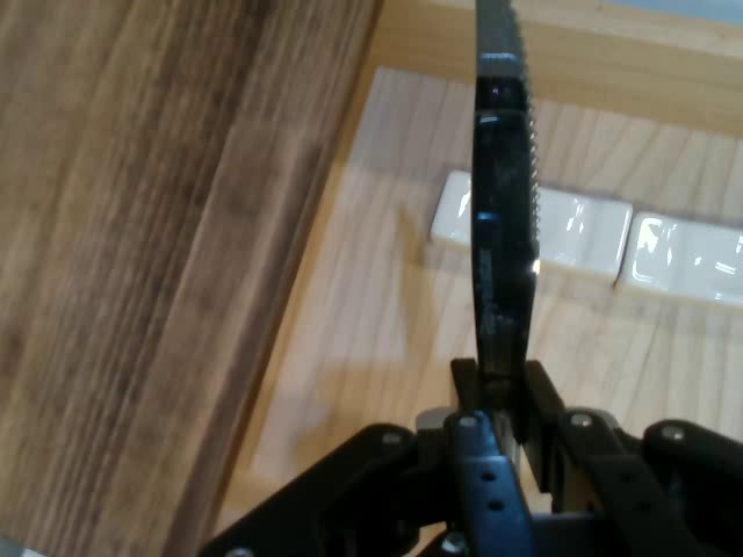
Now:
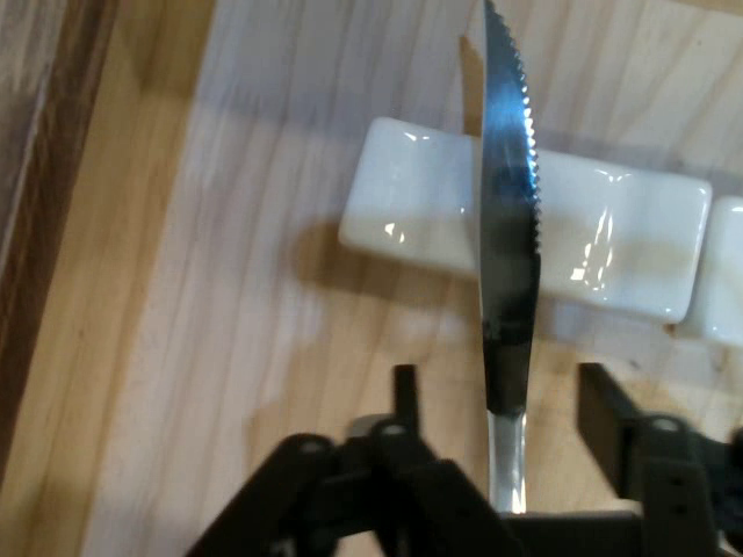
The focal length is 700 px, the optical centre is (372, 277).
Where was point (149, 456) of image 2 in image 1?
[312, 364]
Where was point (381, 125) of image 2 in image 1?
[454, 174]
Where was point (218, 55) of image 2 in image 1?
[362, 138]
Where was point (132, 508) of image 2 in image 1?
[300, 395]
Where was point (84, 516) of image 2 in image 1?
[271, 400]
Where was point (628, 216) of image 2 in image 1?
[588, 223]
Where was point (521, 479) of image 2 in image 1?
hidden
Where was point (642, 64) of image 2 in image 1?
[598, 147]
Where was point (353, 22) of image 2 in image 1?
[439, 122]
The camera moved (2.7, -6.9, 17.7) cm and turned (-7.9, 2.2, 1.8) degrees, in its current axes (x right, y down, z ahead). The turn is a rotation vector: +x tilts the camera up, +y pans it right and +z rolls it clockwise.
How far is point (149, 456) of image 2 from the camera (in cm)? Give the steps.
Same point in image 1: (312, 364)
Lens distortion: small
With the camera's turn undone = (312, 364) rotated by (7.9, -2.2, -1.8) degrees = (287, 269)
Shift in y = 269 - 456 = -187 px
Pixels from centre = 269 - 277 = -8 px
Depth = (focal length * move down - pixels from centre * move ahead) / shift = (700 * (-6.9) - (-8) * 17.7) / (-187) = (-4830 - (-141.6)) / (-187) = -4688.4 / (-187) = 25.1 cm
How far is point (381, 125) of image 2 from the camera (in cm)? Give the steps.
Same point in image 1: (454, 174)
Lens distortion: small
With the camera's turn undone = (454, 174) rotated by (7.9, -2.2, -1.8) degrees = (424, 71)
Shift in y = 71 - 125 = -54 px
Pixels from centre = 71 - 277 = -206 px
Depth = (focal length * move down - pixels from centre * move ahead) / shift = (700 * (-6.9) - (-206) * 17.7) / (-54) = (-4830 - (-3646.2)) / (-54) = -1183.8 / (-54) = 21.9 cm
